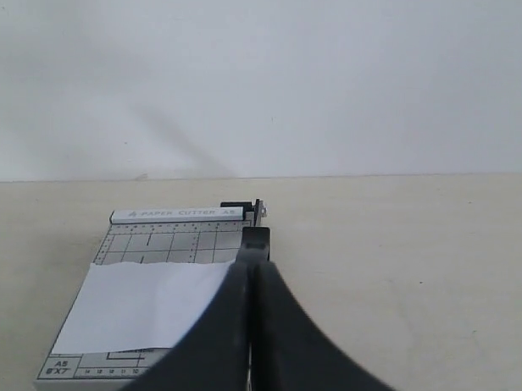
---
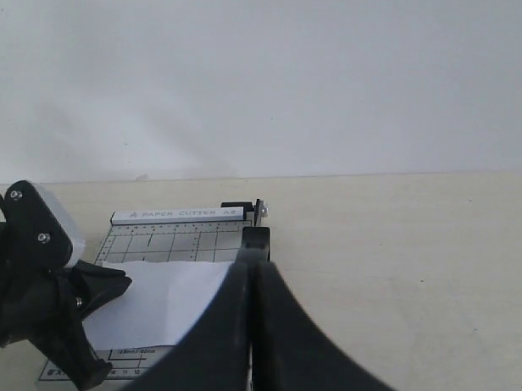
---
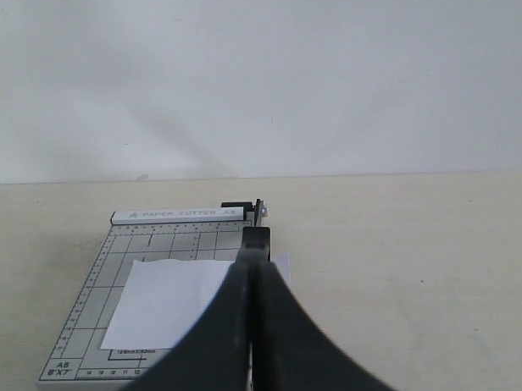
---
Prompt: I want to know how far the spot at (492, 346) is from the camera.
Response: approximately 40.0 centimeters

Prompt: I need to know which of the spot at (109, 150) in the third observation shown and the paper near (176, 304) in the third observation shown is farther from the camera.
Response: the spot at (109, 150) in the third observation shown

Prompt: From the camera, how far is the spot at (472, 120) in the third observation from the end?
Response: approximately 58.4 centimeters

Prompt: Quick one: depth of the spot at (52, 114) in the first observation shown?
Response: approximately 60.6 centimeters

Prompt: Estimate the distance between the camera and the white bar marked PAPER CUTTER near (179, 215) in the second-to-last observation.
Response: approximately 51.0 centimeters

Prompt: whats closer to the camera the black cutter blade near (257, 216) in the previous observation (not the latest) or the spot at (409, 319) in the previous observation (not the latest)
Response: the spot at (409, 319) in the previous observation (not the latest)

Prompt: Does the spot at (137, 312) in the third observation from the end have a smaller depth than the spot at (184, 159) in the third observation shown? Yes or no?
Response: yes

